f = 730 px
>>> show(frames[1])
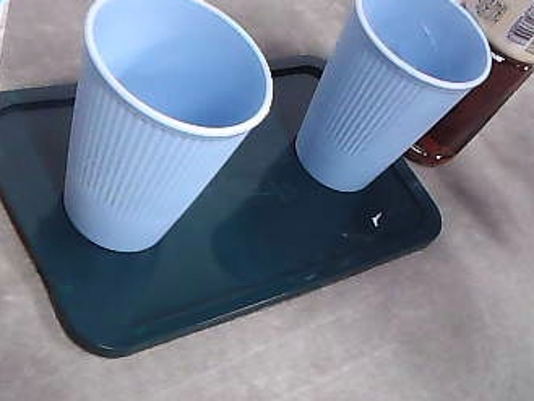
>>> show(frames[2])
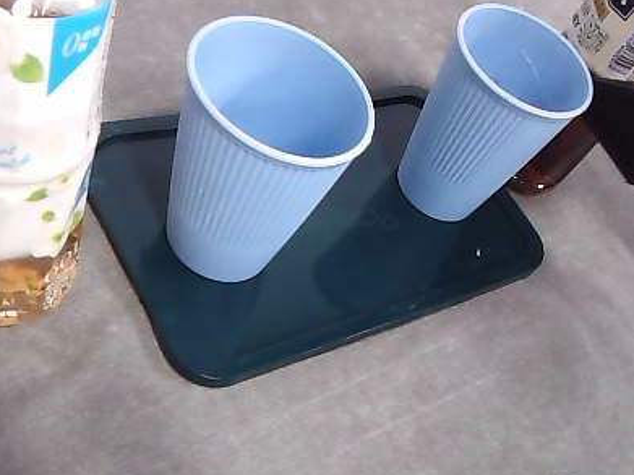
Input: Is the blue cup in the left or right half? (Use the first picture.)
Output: right
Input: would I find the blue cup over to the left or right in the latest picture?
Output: right
